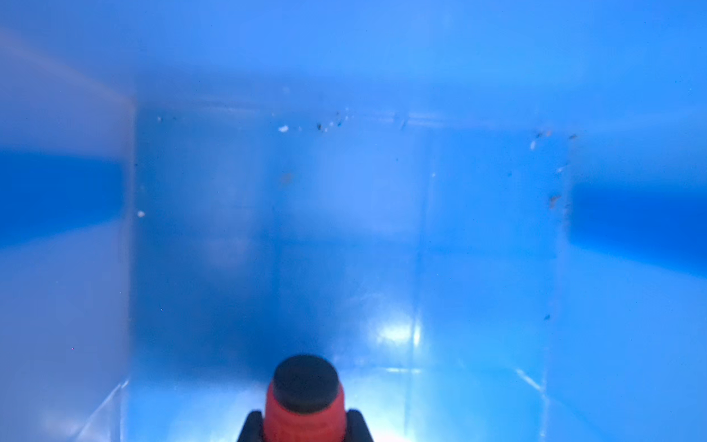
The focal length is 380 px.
Could you work out the distance between the point at column 649, row 277 and the point at column 111, row 171 in centimeters? Round it. Tell me briefly.
My estimate is 13 centimetres.
When you look at this photo, can you tell me which of the two, the point at column 649, row 277 or the point at column 472, row 411, is positioned farther away from the camera that took it? Tell me briefly.
The point at column 472, row 411 is farther.
What is the distance between the point at column 570, row 268 and the point at column 472, row 411, measured point to point in centimeters? Round it. Tell me briefly.
5 centimetres
Is it the point at column 645, row 246 or the point at column 570, row 268 that's closer to the camera? Tell me briefly.
That's the point at column 645, row 246.
Depth estimate for the point at column 596, row 427, please. Answer in centimeters. Round it. Tell me briefly.
About 11 centimetres.
What's the depth of the point at column 174, row 281 in this frame in centimeters? Round it. Tell me briefly.
That's 10 centimetres.
Can you estimate how far the point at column 596, row 427 is from the point at column 174, row 281 in centimeters? Round it. Tell me briefly.
roughly 12 centimetres
